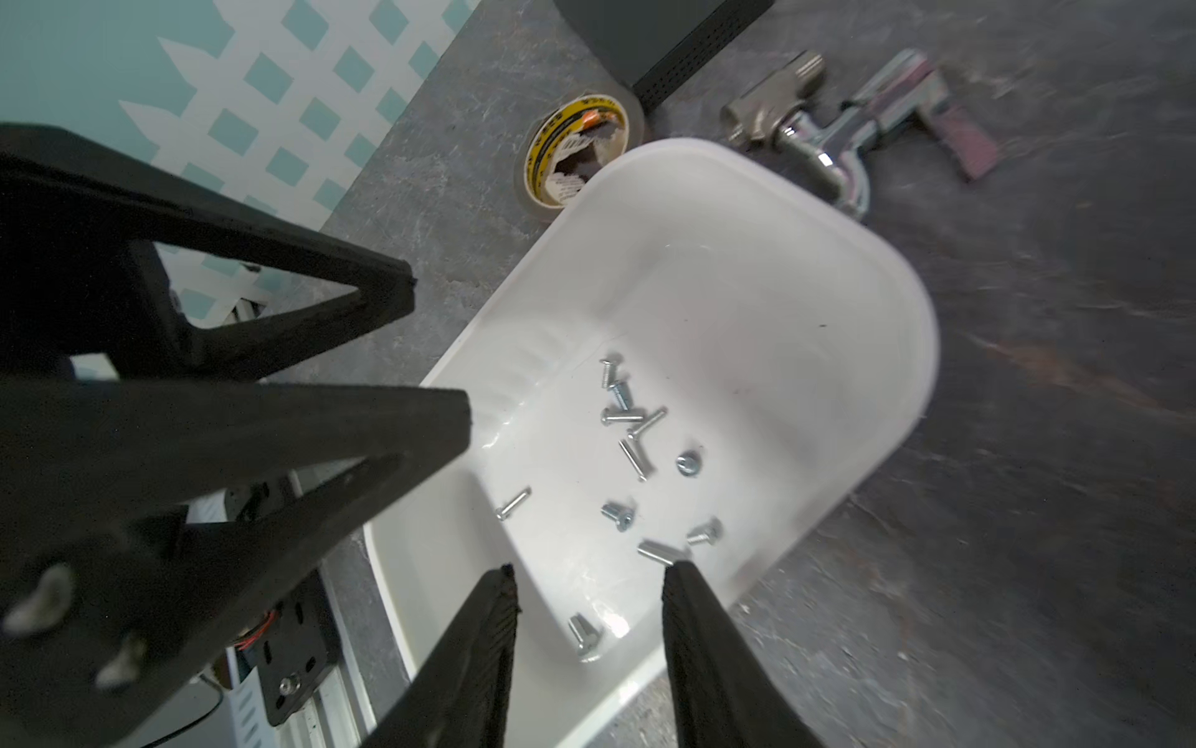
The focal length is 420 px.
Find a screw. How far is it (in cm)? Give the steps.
Pixel: (662, 411)
Endpoints: (627, 438), (667, 410)
Size in pixels = √((667 - 627)² + (438 - 410)²) = 49 px
Real size ≈ 2.6 cm
Depth = focal length × real size / size in pixels = 420 × 2.6 / 49 = 22.3 cm
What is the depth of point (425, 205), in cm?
38.4
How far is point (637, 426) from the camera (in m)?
0.231
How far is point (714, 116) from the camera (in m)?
0.267
